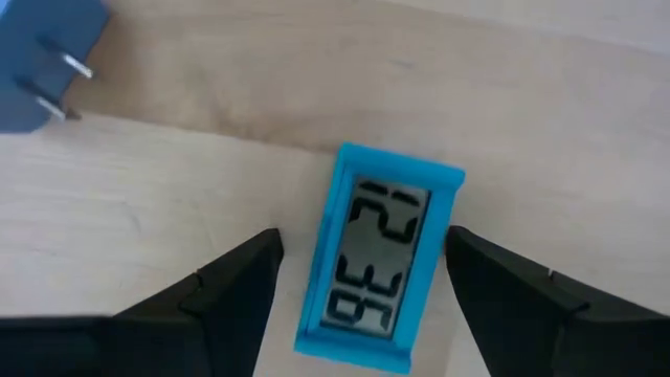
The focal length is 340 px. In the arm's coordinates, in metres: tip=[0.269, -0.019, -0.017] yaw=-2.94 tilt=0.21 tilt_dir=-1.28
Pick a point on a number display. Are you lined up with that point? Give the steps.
Number display: at (382, 257)
Where the gripper would land: (365, 244)
Error right in the picture ≈ 0.004 m
Error up in the picture ≈ 0.001 m
Picture right, in the arm's axes = (cos(yaw), sin(yaw)) = (cos(-2.94), sin(-2.94)) = (-0.980, -0.200)
Picture up, in the arm's axes = (-sin(yaw), cos(yaw)) = (0.200, -0.980)
Move = error right * picture right + error up * picture up = 0.004 * (-0.980, -0.200) + 0.001 * (0.200, -0.980) = (-0.004, -0.002) m
New position = tip + move = (0.269, -0.019) + (-0.004, -0.002) = (0.265, -0.021) m
Length of the move = sqrt((-0.004)^2 + (-0.002)^2) = 0.004 m
Lined up (within 0.02 m)? 0.004 < 0.02, so yes
